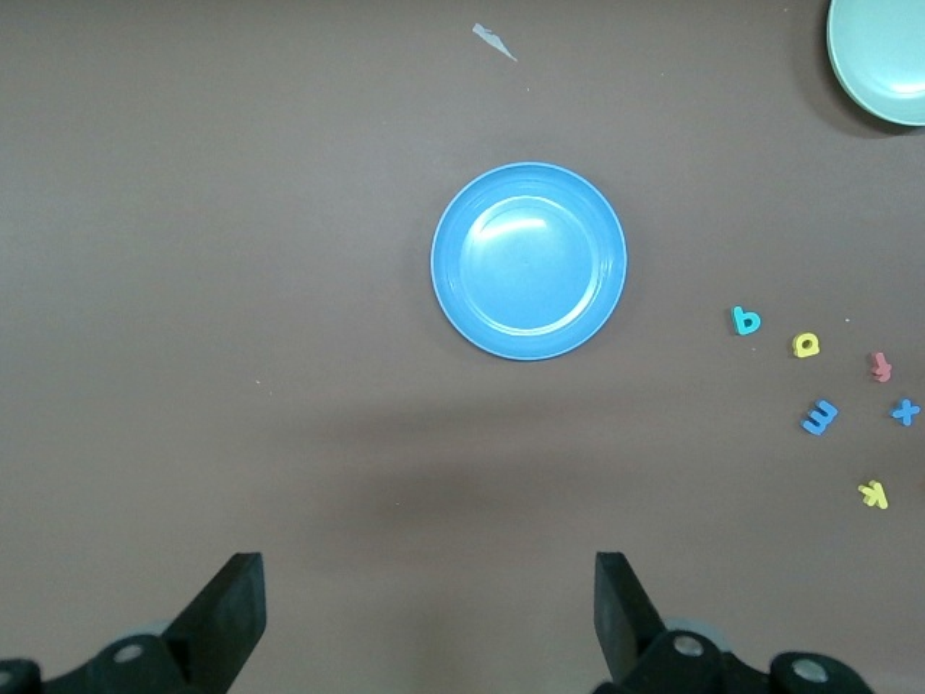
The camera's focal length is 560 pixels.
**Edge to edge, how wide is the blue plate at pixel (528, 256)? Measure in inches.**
Something like 7.8 in.

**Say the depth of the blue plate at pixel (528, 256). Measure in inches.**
About 22.8 in from the camera.

